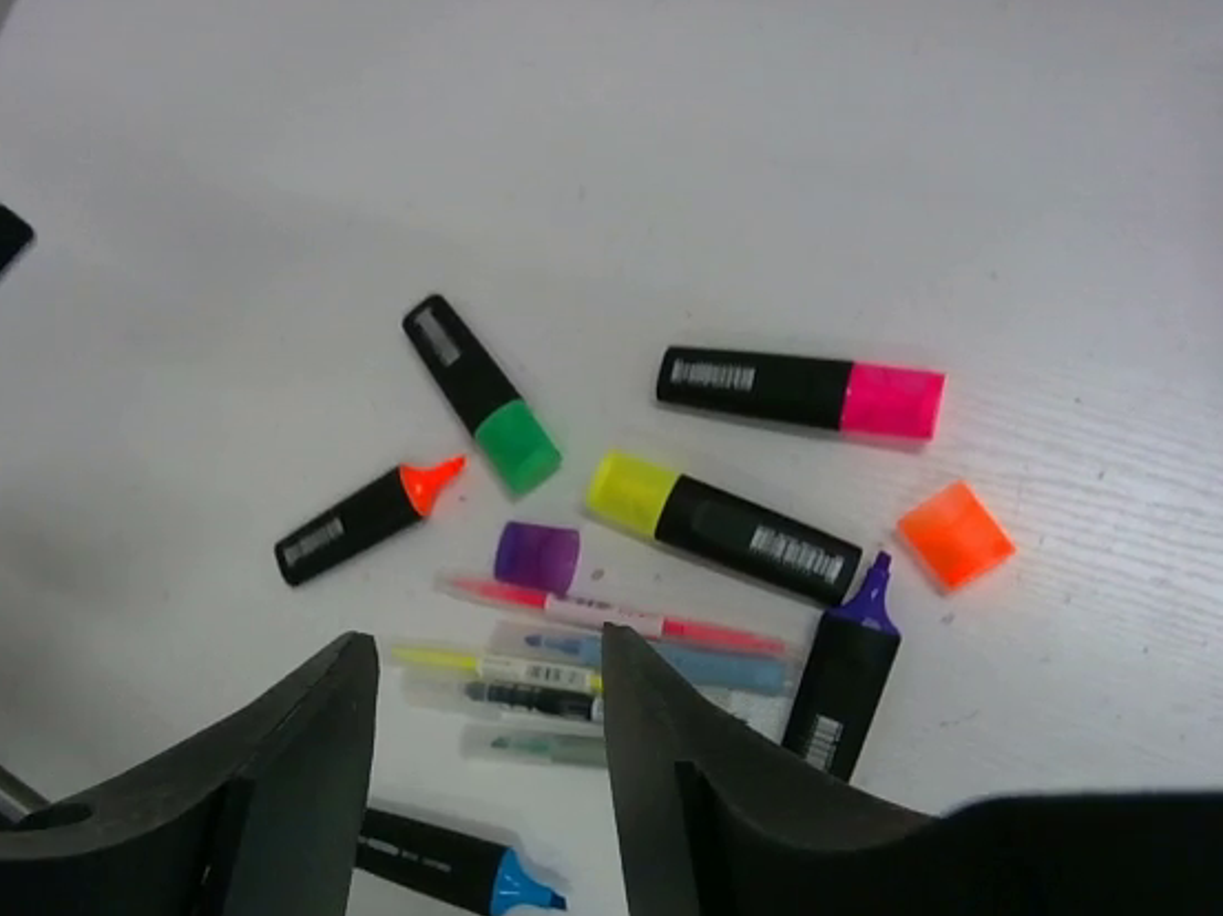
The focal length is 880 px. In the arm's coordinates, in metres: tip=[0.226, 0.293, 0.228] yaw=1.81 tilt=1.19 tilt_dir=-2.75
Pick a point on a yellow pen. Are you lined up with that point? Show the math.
Yellow pen: pixel (494, 667)
Spot straight below the gripper: (697, 728)
Offset right in the image ≈ -0.081 m
Offset up in the image ≈ 0.027 m
Image right, in the arm's axes = (cos(yaw), sin(yaw)) = (cos(1.81), sin(1.81)) = (-0.237, 0.972)
Image up, in the arm's axes = (-sin(yaw), cos(yaw)) = (-0.972, -0.237)
Move = offset right × image right + offset up × image up = -0.081 × (-0.237, 0.972) + 0.027 × (-0.972, -0.237) = (-0.007, -0.085) m
New position = tip + move = (0.226, 0.293) + (-0.007, -0.085) = (0.219, 0.208) m
Distance to move = √((-0.007)² + (-0.085)²) = 0.085 m
Lined up (within 0.02 m)? 0.085 ≥ 0.02, so no
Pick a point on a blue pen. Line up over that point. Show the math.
Blue pen: pixel (759, 673)
Spot straight below the gripper: (697, 728)
Offset right in the image ≈ 0.025 m
Offset up in the image ≈ 0.018 m
Image right, in the arm's axes = (cos(yaw), sin(yaw)) = (cos(1.81), sin(1.81)) = (-0.237, 0.972)
Image up, in the arm's axes = (-sin(yaw), cos(yaw)) = (-0.972, -0.237)
Move = offset right × image right + offset up × image up = 0.025 × (-0.237, 0.972) + 0.018 × (-0.972, -0.237) = (-0.023, 0.020) m
New position = tip + move = (0.226, 0.293) + (-0.023, 0.020) = (0.203, 0.313) m
Distance to move = √((-0.023)² + 0.020²) = 0.030 m
Lined up before the move (within 0.02 m)? 0.030 ≥ 0.02, so no
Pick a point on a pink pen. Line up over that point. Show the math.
Pink pen: pixel (582, 611)
Spot straight below the gripper: (697, 728)
Offset right in the image ≈ -0.042 m
Offset up in the image ≈ 0.046 m
Image right, in the arm's axes = (cos(yaw), sin(yaw)) = (cos(1.81), sin(1.81)) = (-0.237, 0.972)
Image up, in the arm's axes = (-sin(yaw), cos(yaw)) = (-0.972, -0.237)
Move = offset right × image right + offset up × image up = -0.042 × (-0.237, 0.972) + 0.046 × (-0.972, -0.237) = (-0.035, -0.052) m
New position = tip + move = (0.226, 0.293) + (-0.035, -0.052) = (0.191, 0.241) m
Distance to move = √((-0.035)² + (-0.052)²) = 0.063 m
Lined up before the move (within 0.02 m)? 0.063 ≥ 0.02, so no
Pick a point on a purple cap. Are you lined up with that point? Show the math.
Purple cap: pixel (538, 556)
Spot straight below the gripper: (697, 728)
Offset right in the image ≈ -0.056 m
Offset up in the image ≈ 0.068 m
Image right, in the arm's axes = (cos(yaw), sin(yaw)) = (cos(1.81), sin(1.81)) = (-0.237, 0.972)
Image up, in the arm's axes = (-sin(yaw), cos(yaw)) = (-0.972, -0.237)
Move = offset right × image right + offset up × image up = -0.056 × (-0.237, 0.972) + 0.068 × (-0.972, -0.237) = (-0.053, -0.071) m
New position = tip + move = (0.226, 0.293) + (-0.053, -0.071) = (0.173, 0.222) m
Distance to move = √((-0.053)² + (-0.071)²) = 0.089 m
Lined up (within 0.02 m)? 0.089 ≥ 0.02, so no
